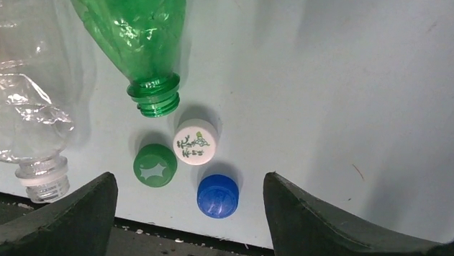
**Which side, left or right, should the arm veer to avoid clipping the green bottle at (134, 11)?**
right

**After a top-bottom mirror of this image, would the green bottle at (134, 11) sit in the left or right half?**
left

